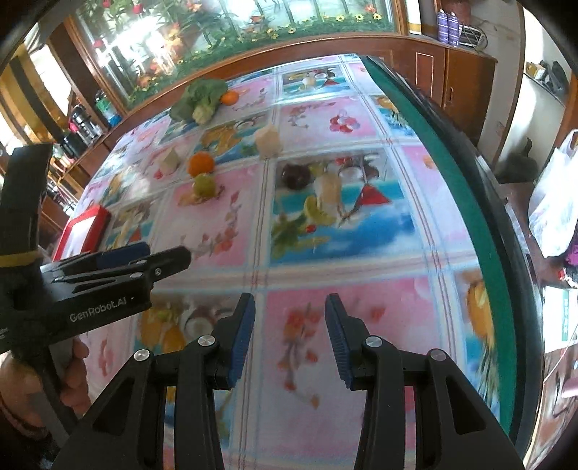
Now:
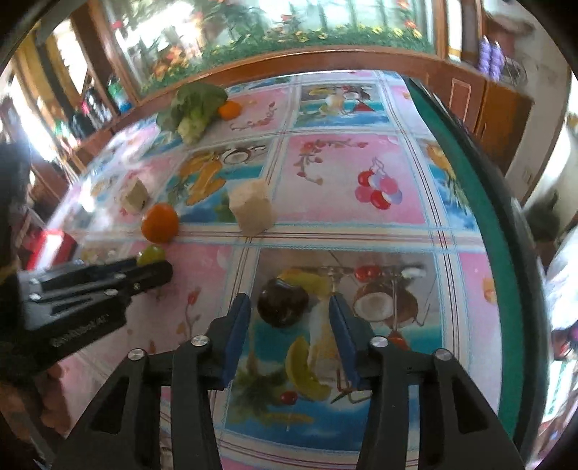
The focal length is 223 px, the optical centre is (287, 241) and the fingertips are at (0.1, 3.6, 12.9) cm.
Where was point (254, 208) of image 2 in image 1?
[269, 138]
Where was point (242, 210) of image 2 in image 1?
[262, 139]
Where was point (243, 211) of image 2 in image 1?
[263, 139]
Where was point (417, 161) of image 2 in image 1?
[370, 108]
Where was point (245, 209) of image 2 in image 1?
[264, 138]
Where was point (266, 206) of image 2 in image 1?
[276, 137]
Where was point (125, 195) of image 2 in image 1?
[163, 159]
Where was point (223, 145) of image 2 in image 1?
[232, 120]
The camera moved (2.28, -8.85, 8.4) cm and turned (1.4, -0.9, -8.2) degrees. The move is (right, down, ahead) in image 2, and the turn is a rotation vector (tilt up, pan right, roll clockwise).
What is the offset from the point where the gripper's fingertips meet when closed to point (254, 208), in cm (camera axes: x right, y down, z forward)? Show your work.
In image 1: (269, 138)
Lens distortion: too large to triangulate
Depth by eye ≈ 15.0 cm
Right of the camera = (x − centre x) × depth / focal length = (254 − 287) × 15.0 / 223 = -2.2 cm
Down from the camera = (y − centre y) × depth / focal length = (208 − 241) × 15.0 / 223 = -2.2 cm
Offset = (right, down, depth) − fingertips = (-2.2, -2.2, 15.0) − (0.1, 3.6, 12.9) = (-2.3, -5.8, 2.1) cm
Between the fingers? no
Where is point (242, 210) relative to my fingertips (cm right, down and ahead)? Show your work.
In image 1: (262, 139)
Lens distortion: too large to triangulate
Depth by eye ≈ 14.9 cm
Right of the camera = (x − centre x) × depth / focal length = (242 − 287) × 14.9 / 223 = -3.0 cm
Down from the camera = (y − centre y) × depth / focal length = (210 − 241) × 14.9 / 223 = -2.1 cm
Offset = (right, down, depth) − fingertips = (-3.0, -2.1, 14.9) − (0.1, 3.6, 12.9) = (-3.1, -5.7, 2.0) cm
Between the fingers? no
